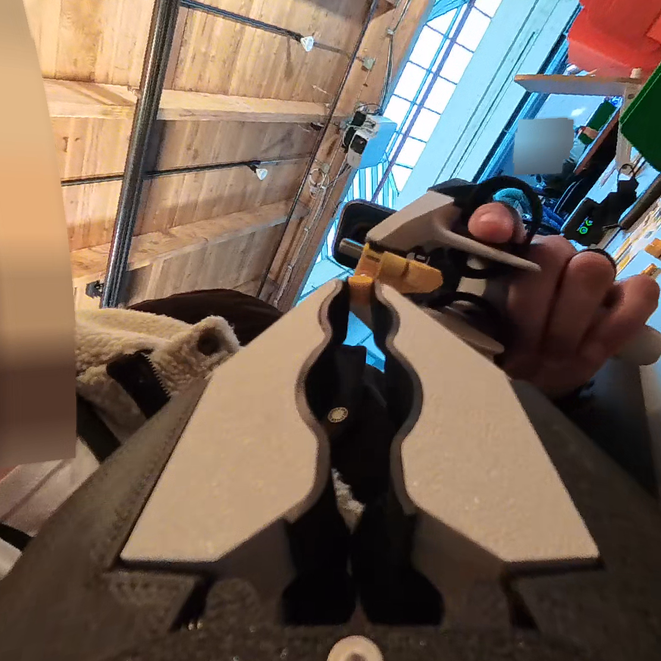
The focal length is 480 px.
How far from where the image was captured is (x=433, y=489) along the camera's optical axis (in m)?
0.07

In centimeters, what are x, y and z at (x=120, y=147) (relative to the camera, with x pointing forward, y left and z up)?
(348.0, 144.7, 127.0)

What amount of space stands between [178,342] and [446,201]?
9.16 inches

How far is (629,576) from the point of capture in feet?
0.19

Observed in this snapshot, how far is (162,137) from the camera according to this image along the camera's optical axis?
379.9 centimetres

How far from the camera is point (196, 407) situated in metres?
0.09

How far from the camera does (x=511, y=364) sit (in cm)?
24.2

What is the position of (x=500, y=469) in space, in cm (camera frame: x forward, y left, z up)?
(7.4, -2.7, -2.2)

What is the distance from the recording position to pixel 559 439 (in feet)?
0.26

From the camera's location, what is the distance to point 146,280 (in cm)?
456.4

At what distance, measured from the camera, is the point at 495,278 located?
0.23 meters

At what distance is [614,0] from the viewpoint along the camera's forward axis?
2.809 feet

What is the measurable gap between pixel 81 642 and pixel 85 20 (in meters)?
3.53

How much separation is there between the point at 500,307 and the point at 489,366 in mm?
140

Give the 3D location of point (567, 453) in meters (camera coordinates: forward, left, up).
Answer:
(0.076, -0.039, -0.020)
